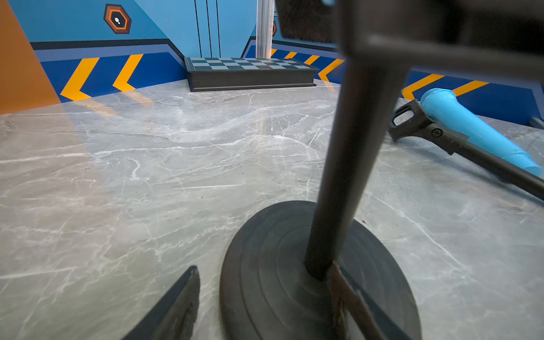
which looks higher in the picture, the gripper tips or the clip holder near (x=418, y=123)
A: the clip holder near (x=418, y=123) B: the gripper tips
A
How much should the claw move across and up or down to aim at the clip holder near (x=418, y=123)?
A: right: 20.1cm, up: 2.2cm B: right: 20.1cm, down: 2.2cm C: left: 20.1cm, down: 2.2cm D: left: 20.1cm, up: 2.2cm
A
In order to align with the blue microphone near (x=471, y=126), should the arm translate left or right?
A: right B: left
A
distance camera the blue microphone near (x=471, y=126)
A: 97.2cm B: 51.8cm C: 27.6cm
C
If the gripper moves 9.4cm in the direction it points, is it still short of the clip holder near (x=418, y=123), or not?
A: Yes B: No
A
